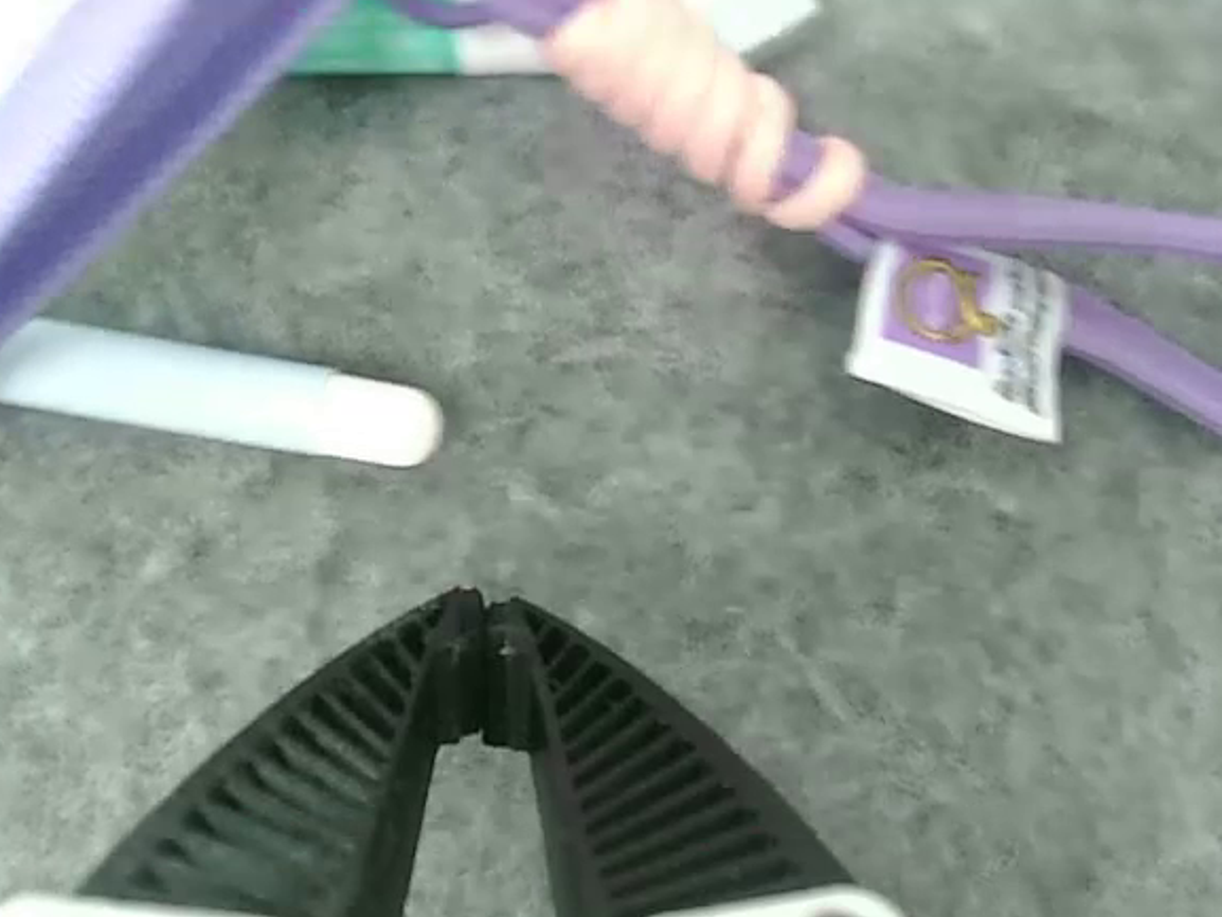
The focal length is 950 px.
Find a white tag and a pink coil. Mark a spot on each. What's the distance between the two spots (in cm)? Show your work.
White tag: pixel (960, 329), depth ~ 13.0 cm
Pink coil: pixel (632, 51), depth ~ 11.8 cm
Gap across the image ~ 5.6 cm
Depth gap = 13.0 - 11.8 = 1.2 cm
Distance = sqrt(gap across the image**2 + depth gap**2) = sqrt(5.6**2 + 1.2**2) = 5.7 cm
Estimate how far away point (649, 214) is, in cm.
14.1
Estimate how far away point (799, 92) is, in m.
0.143
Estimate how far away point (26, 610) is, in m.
0.133
